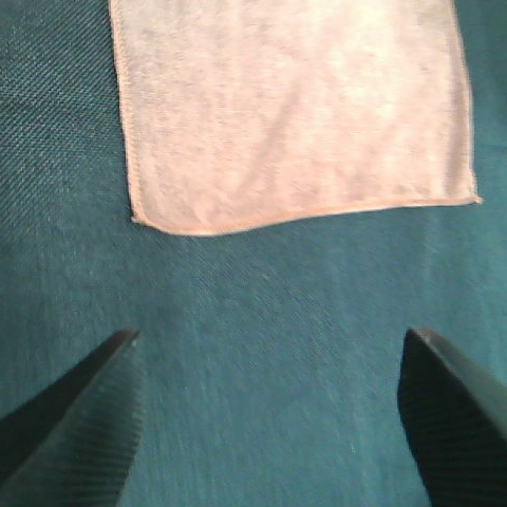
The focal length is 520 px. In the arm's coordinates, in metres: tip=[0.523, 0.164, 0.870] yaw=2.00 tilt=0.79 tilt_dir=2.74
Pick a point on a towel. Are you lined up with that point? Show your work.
Towel: pixel (290, 105)
Where the gripper would land, going straight down: (72, 333)
Offset right in the image: about 0.136 m
Offset up in the image: about 0.142 m
Image right, in the arm's axes = (cos(yaw), sin(yaw)) = (cos(2.00), sin(2.00)) = (-0.416, 0.909)
Image up, in the arm's axes = (-sin(yaw), cos(yaw)) = (-0.909, -0.416)
Move = offset right * image right + offset up * image up = 0.136 * (-0.416, 0.909) + 0.142 * (-0.909, -0.416) = (-0.186, 0.065) m
New position = tip + move = (0.523, 0.164) + (-0.186, 0.065) = (0.337, 0.229) m
Length of the move = sqrt((-0.186)^2 + 0.065^2) = 0.197 m
Lined up (within 0.02 m)? 0.197 >= 0.02, so no
